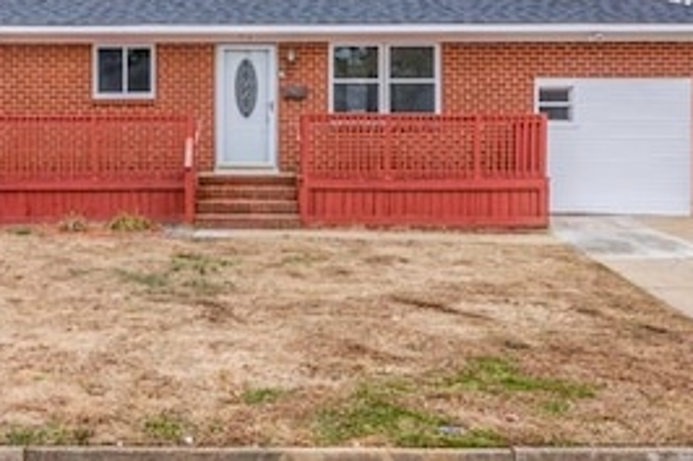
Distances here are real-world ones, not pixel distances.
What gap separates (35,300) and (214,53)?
24.8 feet

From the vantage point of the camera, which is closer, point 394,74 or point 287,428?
point 287,428

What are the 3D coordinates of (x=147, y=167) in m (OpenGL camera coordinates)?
(-2.82, 0.89, -13.77)

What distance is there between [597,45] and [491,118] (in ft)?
8.79

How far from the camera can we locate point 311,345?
6.93 metres

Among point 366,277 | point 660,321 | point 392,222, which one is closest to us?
point 660,321

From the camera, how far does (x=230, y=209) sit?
1384cm

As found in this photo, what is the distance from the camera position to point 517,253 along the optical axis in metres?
11.3

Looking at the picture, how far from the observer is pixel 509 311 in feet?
26.9

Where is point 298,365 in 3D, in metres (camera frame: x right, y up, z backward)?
(-0.31, -0.84, -6.39)

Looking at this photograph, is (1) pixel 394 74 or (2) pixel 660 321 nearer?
(2) pixel 660 321

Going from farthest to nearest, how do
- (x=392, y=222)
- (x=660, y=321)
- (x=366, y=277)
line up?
(x=392, y=222) > (x=366, y=277) > (x=660, y=321)

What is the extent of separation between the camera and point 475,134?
13.5 m

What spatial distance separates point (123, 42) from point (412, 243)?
596cm

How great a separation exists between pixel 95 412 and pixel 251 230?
7.87 metres

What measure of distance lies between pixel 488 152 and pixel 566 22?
103 inches

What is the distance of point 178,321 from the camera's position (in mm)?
7626

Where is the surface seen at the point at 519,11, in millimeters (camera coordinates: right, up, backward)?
(2646, 3357, -14951)

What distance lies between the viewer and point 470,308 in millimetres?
8291

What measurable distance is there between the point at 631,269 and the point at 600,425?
5344mm

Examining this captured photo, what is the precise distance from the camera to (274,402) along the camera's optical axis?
5670 millimetres

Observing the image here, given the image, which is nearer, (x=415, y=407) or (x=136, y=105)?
(x=415, y=407)

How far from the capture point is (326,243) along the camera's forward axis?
471 inches
